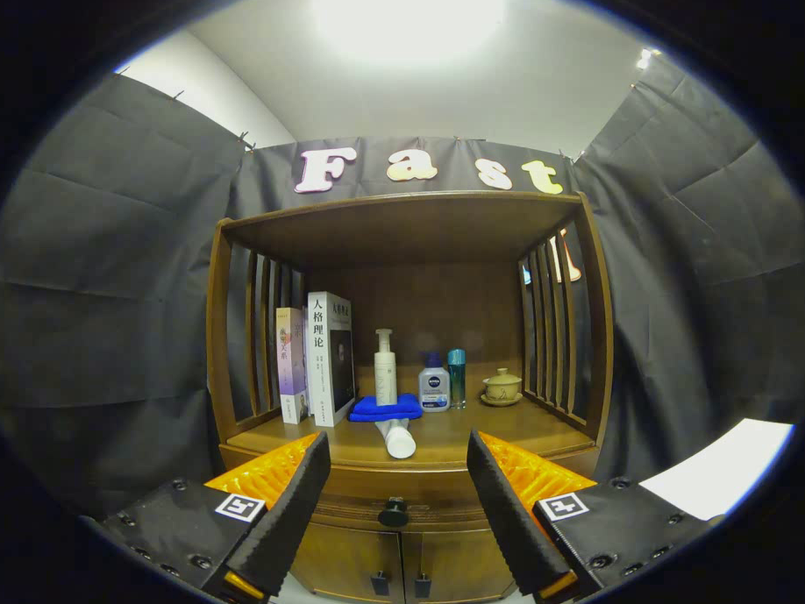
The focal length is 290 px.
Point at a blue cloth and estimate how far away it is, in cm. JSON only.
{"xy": [367, 413], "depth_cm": 50.0}
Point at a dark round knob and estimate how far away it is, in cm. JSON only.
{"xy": [395, 518], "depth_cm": 27.3}
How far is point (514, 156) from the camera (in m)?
1.312
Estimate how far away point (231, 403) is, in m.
0.374
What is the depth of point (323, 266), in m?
0.660
